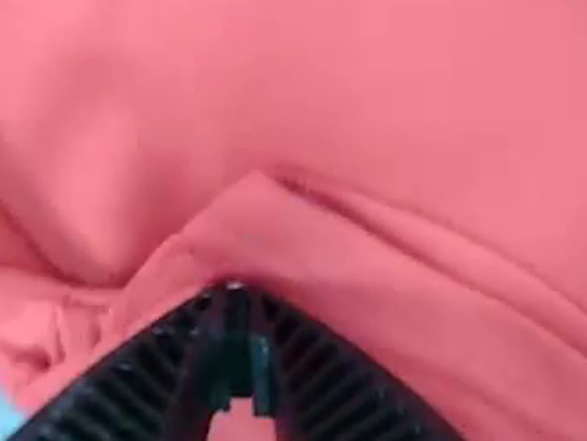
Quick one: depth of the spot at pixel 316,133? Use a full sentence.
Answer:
The spot at pixel 316,133 appears at a camera distance of 128 millimeters.
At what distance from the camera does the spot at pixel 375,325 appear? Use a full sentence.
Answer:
The camera sees the spot at pixel 375,325 at a depth of 139 millimeters.
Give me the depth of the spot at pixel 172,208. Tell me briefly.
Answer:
The spot at pixel 172,208 sits 138 millimeters from the camera.
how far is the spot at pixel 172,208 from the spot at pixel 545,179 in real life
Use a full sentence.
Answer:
The real-world distance between the spot at pixel 545,179 and the spot at pixel 172,208 is approximately 61 millimeters.
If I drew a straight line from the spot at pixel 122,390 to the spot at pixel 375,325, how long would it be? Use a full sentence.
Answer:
The Euclidean distance from the spot at pixel 122,390 to the spot at pixel 375,325 measures 50 millimeters.
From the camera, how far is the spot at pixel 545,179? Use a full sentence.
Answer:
The spot at pixel 545,179 appears at a camera distance of 126 millimeters.
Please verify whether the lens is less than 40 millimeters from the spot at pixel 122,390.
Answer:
No.
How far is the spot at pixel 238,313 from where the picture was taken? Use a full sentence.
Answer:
Along the camera's viewing axis, the spot at pixel 238,313 is 129 millimeters out.
